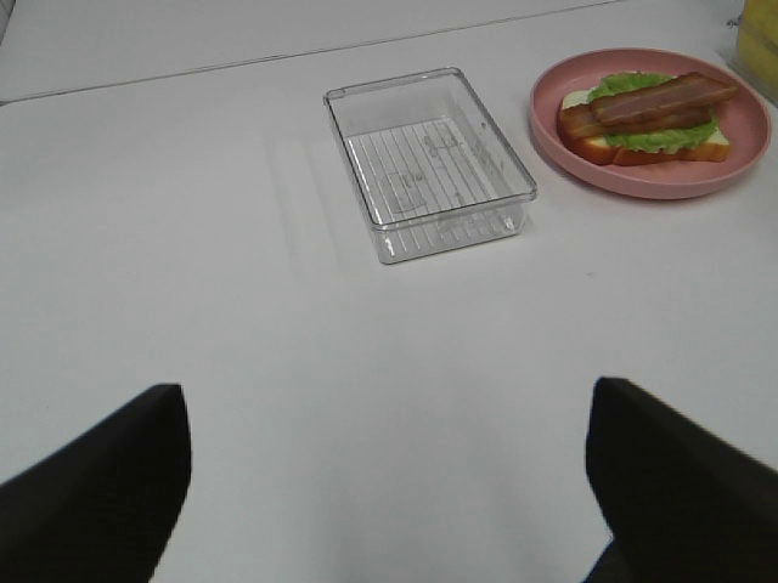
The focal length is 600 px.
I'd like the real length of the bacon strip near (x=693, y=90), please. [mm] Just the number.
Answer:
122
